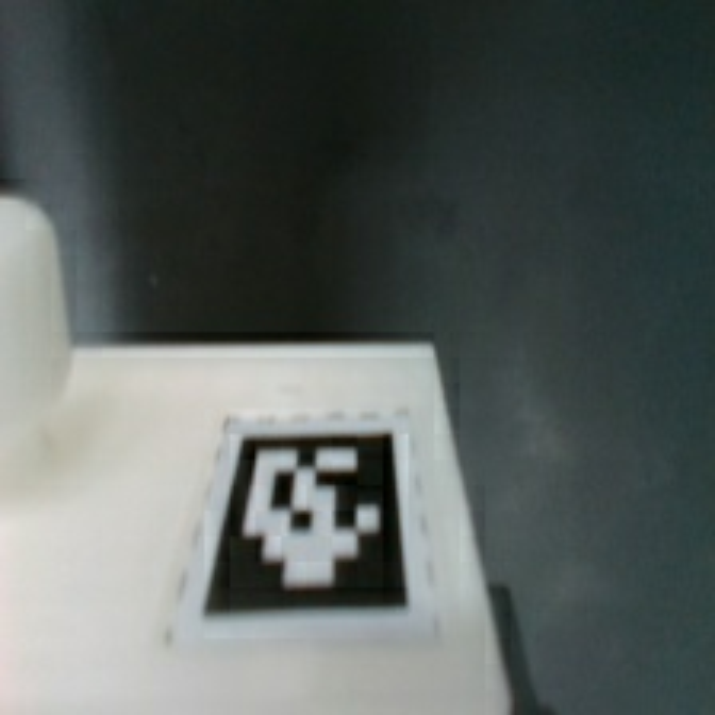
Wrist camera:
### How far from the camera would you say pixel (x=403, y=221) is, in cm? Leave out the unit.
12.7

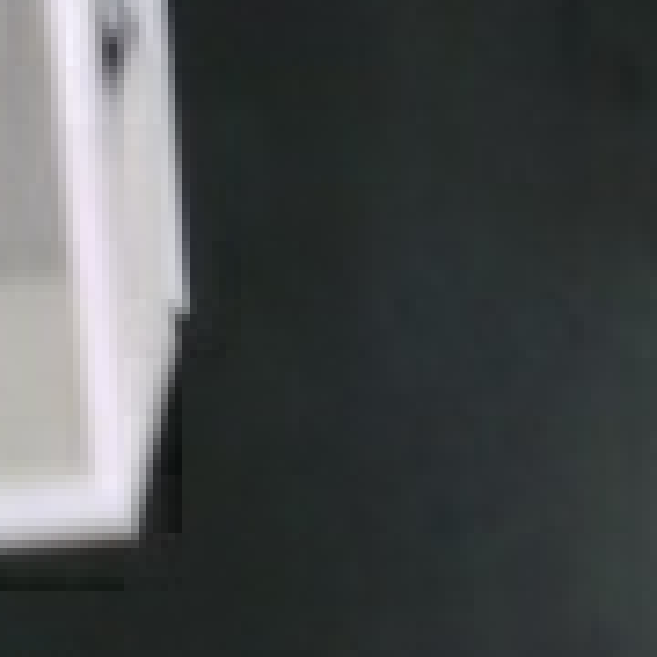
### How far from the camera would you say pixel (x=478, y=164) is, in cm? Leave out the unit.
19.9

